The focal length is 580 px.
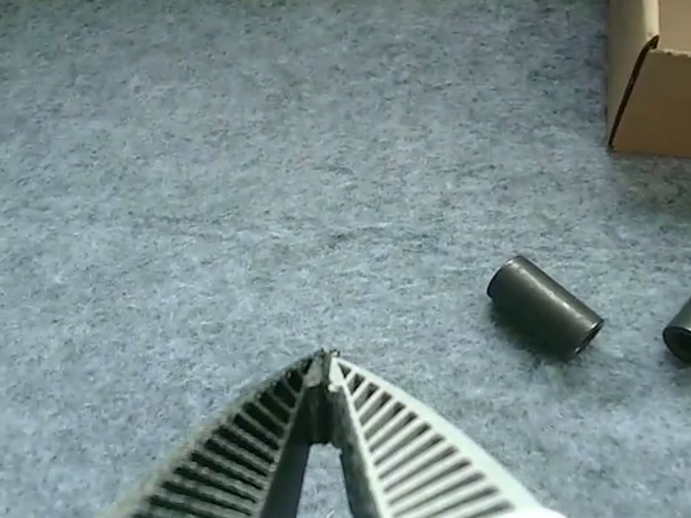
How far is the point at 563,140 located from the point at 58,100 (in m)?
0.24

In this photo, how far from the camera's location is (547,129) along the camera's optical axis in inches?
9.26

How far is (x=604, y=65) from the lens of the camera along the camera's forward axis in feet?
0.82

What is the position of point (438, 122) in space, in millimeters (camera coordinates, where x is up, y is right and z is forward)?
(58, 39, 246)

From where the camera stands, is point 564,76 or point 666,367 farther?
point 564,76

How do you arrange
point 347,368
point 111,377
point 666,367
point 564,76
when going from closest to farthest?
point 347,368
point 666,367
point 111,377
point 564,76

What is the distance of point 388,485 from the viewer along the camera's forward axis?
0.09 m

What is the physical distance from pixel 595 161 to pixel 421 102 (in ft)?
0.25

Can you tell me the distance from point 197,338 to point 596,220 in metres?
0.15

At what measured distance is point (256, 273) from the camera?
8.71 inches

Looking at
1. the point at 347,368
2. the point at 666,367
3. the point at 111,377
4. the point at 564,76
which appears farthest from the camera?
the point at 564,76

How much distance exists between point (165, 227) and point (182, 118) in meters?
0.06

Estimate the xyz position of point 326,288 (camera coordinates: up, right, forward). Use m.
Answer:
(-0.011, -0.007, 0.212)

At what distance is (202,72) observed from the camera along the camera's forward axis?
0.29 meters

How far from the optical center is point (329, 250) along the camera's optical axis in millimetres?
221

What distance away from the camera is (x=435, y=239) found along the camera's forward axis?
216mm

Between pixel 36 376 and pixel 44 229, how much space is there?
0.226 ft

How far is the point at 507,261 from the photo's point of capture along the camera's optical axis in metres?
0.21

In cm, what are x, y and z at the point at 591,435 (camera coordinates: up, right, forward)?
(-5.3, 7.4, 17.1)

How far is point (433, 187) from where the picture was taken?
229 millimetres

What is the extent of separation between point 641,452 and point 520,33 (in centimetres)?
18.9

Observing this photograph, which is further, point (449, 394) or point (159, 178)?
point (159, 178)

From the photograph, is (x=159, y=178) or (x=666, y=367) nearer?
(x=666, y=367)
